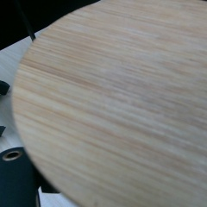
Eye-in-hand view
What's the distance from my viewpoint to the spot at pixel (4, 106)?
A: 34.0 centimetres B: 8.3 centimetres C: 13.2 centimetres D: 21.2 centimetres
-> A
Between the spot at pixel (16, 146) and the spot at pixel (8, 113), how much farther out is the latter?
A: 4.5 centimetres B: 7.4 centimetres
-> A
how far is it the spot at pixel (7, 86) to the spot at pixel (8, 113)
A: 5.1 centimetres B: 2.4 centimetres C: 3.5 centimetres
-> A
What's the camera's distance to the spot at pixel (20, 48)?
A: 6.0 centimetres B: 45.4 centimetres C: 11.7 centimetres D: 23.1 centimetres
-> B
